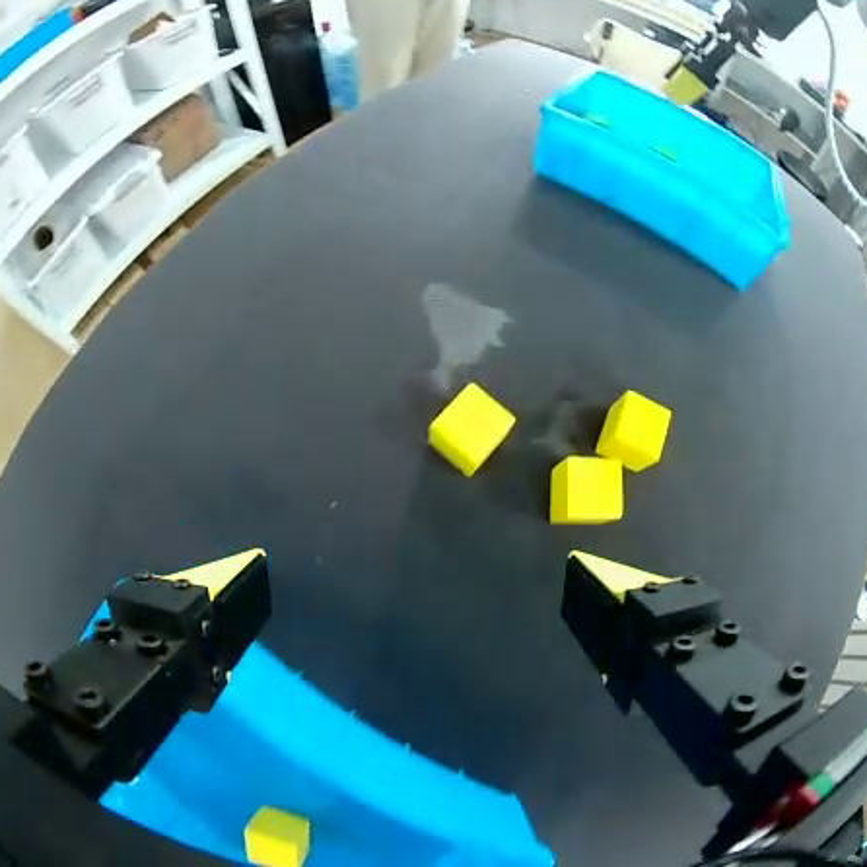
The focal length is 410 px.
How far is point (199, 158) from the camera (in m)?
1.187
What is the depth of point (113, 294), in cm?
111.4
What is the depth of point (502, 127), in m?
0.346
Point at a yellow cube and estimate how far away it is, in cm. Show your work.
Pixel: (467, 430)
Endpoints: (445, 407), (495, 450)
Size in the image = √((495 - 445)² + (450 - 407)²) = 66 px
True size ≈ 3.2 cm
Depth = focal length · true size / size in the image = 410 · 3.2 / 66 = 19.9 cm
